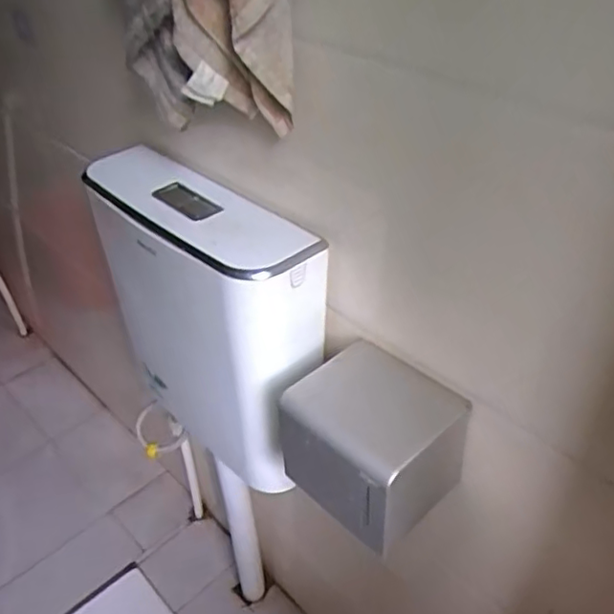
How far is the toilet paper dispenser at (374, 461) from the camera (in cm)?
65.7
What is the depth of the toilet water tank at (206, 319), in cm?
81.6
